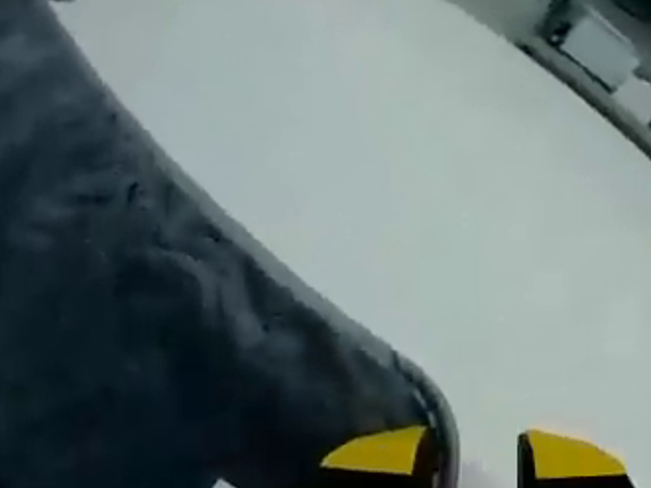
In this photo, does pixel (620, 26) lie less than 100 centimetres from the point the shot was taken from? nope
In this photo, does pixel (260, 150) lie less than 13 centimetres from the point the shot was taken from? nope
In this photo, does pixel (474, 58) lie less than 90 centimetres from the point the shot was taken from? yep
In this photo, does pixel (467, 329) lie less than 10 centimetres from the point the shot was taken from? nope
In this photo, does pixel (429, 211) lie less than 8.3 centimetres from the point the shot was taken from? nope
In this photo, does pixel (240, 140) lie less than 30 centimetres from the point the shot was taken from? yep
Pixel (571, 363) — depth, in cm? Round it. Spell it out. seventeen centimetres
